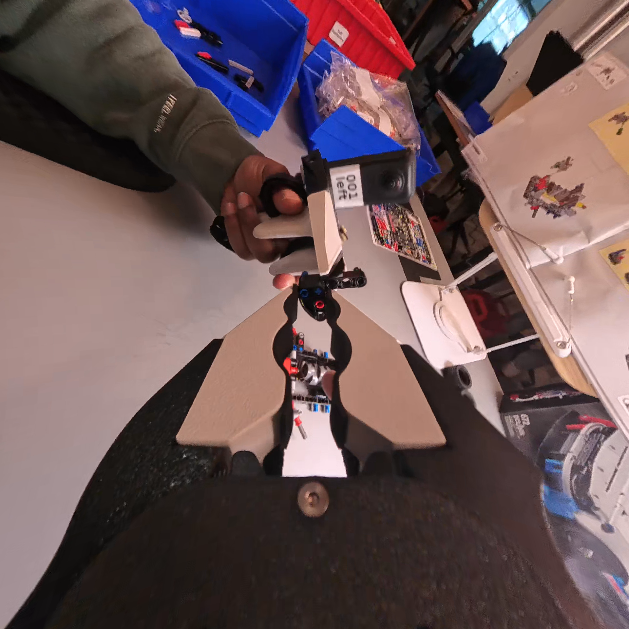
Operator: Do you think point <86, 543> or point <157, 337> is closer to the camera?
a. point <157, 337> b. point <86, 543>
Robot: b
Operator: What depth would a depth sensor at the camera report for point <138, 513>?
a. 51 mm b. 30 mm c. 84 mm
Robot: a
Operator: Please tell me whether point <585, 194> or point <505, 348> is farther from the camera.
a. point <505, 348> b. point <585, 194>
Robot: a
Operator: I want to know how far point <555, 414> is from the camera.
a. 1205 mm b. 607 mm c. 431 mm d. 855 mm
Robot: c
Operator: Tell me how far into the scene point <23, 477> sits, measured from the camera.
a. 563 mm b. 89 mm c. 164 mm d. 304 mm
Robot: c
